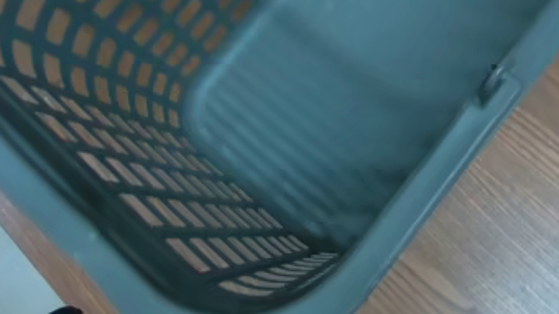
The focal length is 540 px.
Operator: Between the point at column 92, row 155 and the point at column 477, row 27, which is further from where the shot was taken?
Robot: point at column 477, row 27
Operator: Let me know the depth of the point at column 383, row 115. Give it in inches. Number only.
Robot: 18.5
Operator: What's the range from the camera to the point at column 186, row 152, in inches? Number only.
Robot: 18.3
